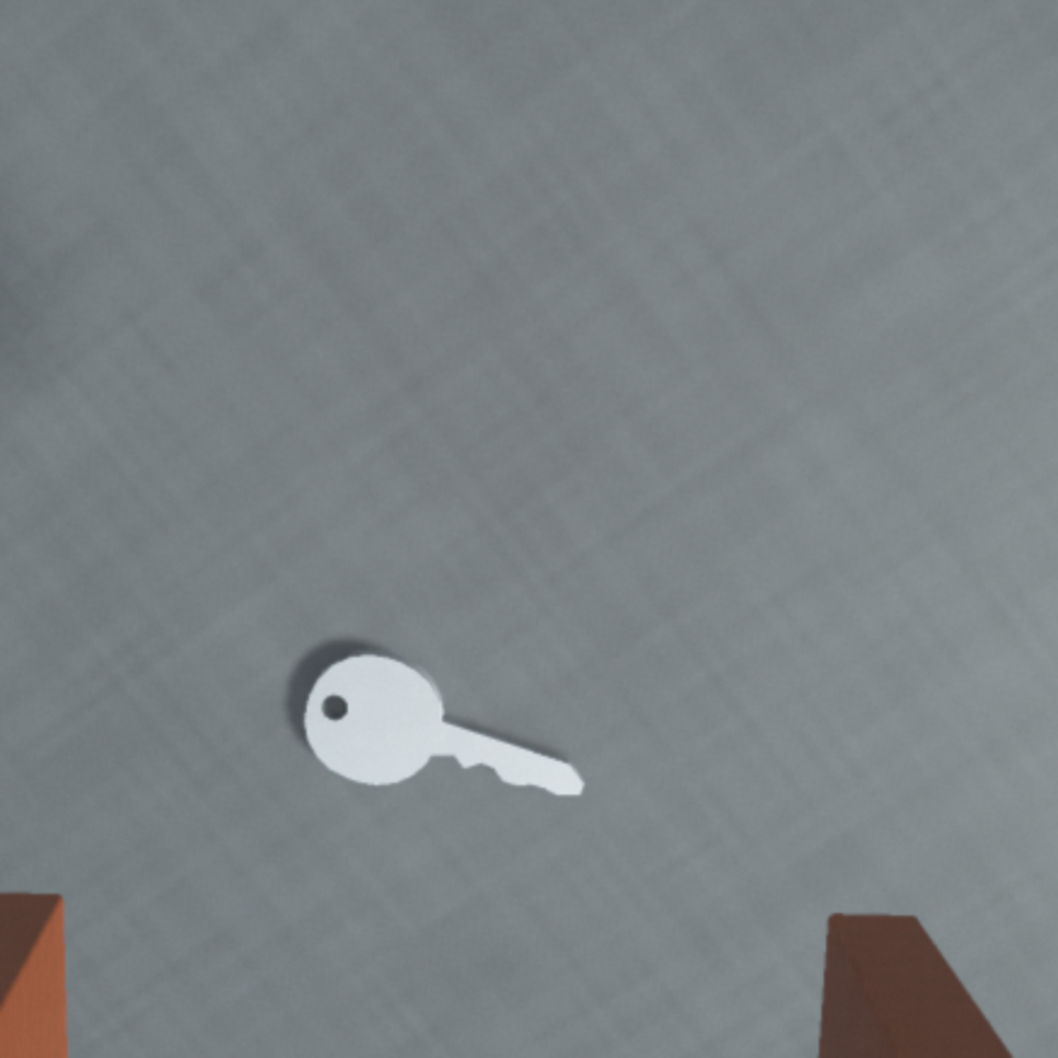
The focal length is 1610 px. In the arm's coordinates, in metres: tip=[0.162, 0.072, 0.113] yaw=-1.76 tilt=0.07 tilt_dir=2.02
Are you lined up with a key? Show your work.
Key: pixel (411, 728)
Spot straight below the gripper: (487, 643)
Error right in the image ~ -0.011 m
Error up in the image ~ -0.012 m
Image right, in the arm's axes = (cos(yaw), sin(yaw)) = (cos(-1.76), sin(-1.76)) = (-0.188, -0.982)
Image up, in the arm's axes = (-sin(yaw), cos(yaw)) = (0.982, -0.188)
Move = error right * image right + error up * image up = -0.011 * (-0.188, -0.982) + (-0.012) * (0.982, -0.188) = (-0.010, 0.013) m
New position = tip + move = (0.162, 0.072) + (-0.010, 0.013) = (0.152, 0.085) m
Length of the move = sqrt((-0.010)**2 + 0.013**2) = 0.016 m
Lined up (within 0.02 m)? 0.016 < 0.02, so yes
